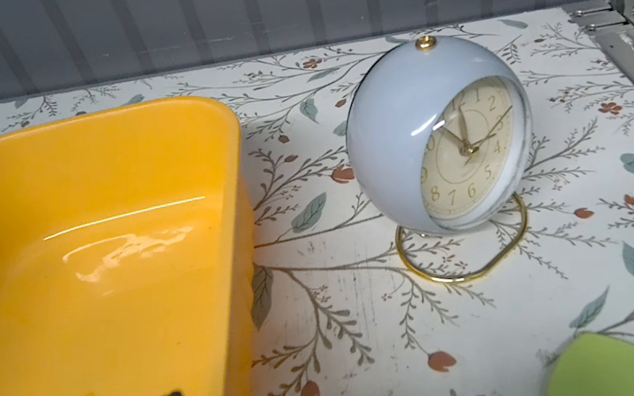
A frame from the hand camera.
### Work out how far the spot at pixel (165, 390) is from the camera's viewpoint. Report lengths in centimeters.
23.4 cm

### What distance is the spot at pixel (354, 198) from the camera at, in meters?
0.295 m

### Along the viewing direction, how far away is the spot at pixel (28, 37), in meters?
0.507 m

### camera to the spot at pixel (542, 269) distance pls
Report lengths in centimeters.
22.7 cm

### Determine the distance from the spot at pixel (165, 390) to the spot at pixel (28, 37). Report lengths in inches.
15.8 in

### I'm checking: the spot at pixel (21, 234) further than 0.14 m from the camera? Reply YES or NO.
YES

